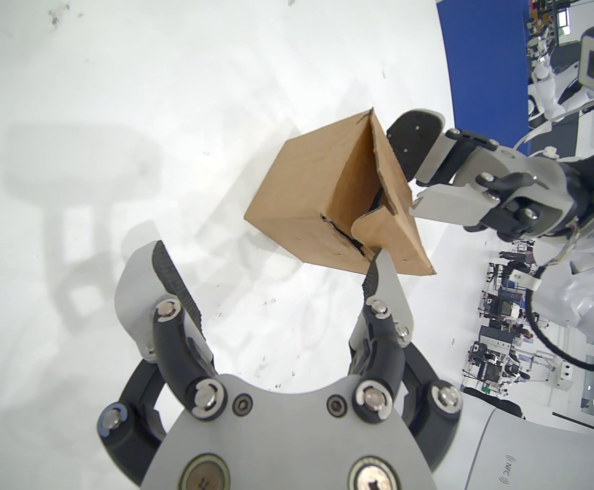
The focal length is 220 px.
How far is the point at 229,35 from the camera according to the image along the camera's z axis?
0.485ft

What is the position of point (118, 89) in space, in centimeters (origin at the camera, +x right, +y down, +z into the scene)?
(-9.3, -8.8, 11.3)

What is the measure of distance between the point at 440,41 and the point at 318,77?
0.411m

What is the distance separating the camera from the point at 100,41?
104mm

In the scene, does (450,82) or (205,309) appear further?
(450,82)

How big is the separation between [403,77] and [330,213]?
34.9cm

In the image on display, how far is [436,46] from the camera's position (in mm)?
386

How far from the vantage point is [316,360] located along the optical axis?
0.844 ft

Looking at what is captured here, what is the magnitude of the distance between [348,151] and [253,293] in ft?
0.425

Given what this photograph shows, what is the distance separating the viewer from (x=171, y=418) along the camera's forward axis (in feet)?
0.499

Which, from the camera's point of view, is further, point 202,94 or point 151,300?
point 202,94

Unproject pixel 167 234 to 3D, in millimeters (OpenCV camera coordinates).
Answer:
(-77, -11, 140)

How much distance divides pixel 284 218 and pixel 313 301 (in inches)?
5.16

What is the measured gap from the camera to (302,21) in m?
0.187

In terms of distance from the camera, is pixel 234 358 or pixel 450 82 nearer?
pixel 234 358

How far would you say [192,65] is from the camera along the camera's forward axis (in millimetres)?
136

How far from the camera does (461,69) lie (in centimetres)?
42.1
